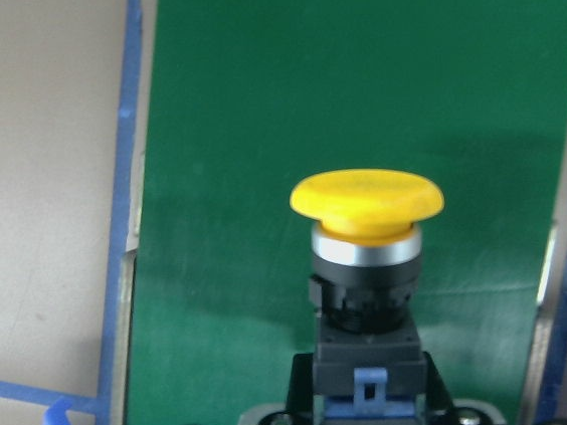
<question>Is the green conveyor belt positioned to the left or right of the gripper in this frame?</question>
<answer>Looks like left.</answer>
<question>The green conveyor belt — how far ahead of the fingertips along the approach axis, in mm?</question>
<answer>26 mm or so.</answer>
